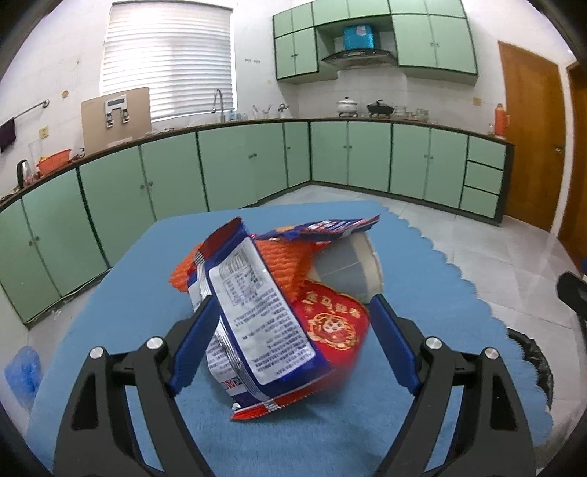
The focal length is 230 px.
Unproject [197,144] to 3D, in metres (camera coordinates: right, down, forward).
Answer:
(-0.696, -0.682, 1.385)

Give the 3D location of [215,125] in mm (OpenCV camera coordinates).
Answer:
(-598, -856, 1447)

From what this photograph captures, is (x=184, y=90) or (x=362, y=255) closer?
(x=362, y=255)

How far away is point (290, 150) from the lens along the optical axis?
2.17 metres

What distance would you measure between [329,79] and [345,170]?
133.5cm

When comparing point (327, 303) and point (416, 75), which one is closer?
point (327, 303)

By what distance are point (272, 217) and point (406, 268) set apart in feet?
0.91

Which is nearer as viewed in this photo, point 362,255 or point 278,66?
point 362,255

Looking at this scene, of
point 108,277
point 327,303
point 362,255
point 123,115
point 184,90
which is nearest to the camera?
point 327,303

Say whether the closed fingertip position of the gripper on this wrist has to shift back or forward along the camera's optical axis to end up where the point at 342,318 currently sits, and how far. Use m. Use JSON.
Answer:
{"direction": "forward", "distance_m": 0.039}

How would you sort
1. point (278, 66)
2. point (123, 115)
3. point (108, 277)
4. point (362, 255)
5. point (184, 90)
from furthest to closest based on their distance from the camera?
point (278, 66) > point (184, 90) > point (123, 115) > point (108, 277) > point (362, 255)

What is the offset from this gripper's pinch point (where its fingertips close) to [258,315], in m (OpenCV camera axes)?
(-0.023, 0.013, 0.006)

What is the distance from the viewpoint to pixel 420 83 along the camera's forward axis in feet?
5.70

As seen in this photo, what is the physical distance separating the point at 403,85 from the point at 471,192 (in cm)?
140.0

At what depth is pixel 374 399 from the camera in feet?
0.44

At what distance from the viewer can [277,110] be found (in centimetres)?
251.8

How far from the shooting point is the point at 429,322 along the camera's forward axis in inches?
7.50

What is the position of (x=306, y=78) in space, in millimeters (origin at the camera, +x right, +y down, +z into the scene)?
(128, -2042, 2310)

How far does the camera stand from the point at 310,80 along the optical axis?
7.951 feet

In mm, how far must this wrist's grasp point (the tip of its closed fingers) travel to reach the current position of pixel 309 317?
37

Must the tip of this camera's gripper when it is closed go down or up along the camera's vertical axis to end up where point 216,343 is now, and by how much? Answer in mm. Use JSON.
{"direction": "down", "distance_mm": 36}

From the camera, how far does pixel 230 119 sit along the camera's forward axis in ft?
6.76

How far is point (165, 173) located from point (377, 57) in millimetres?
2214

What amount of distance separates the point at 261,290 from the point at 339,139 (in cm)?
232.4

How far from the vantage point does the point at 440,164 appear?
160.6cm

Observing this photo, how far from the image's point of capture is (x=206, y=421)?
0.389ft

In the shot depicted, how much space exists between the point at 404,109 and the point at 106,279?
2.34 meters
